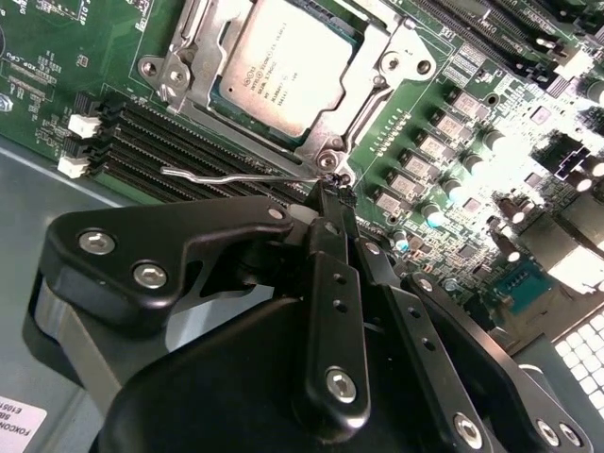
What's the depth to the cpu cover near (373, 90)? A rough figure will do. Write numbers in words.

Fifteen centimetres

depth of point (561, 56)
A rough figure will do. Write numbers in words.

Thirteen centimetres

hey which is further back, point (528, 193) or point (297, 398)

Point (528, 193)

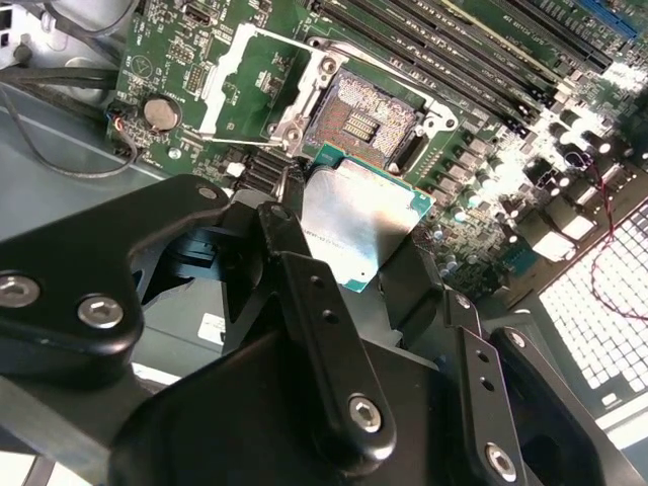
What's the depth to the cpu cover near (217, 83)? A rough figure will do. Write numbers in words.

Nineteen centimetres

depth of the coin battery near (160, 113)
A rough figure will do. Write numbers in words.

Twenty-four centimetres

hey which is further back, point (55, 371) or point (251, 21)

Point (251, 21)

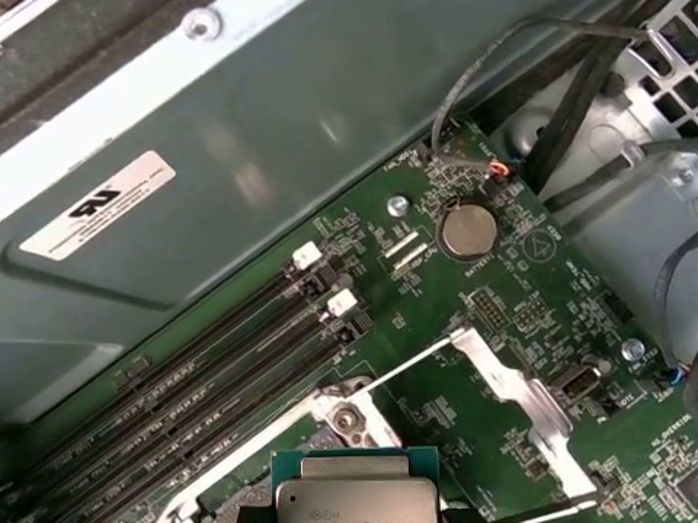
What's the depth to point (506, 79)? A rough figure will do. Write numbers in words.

Twenty-four centimetres

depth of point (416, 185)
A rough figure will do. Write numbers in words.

Twenty-two centimetres

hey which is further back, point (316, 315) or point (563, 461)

Point (316, 315)

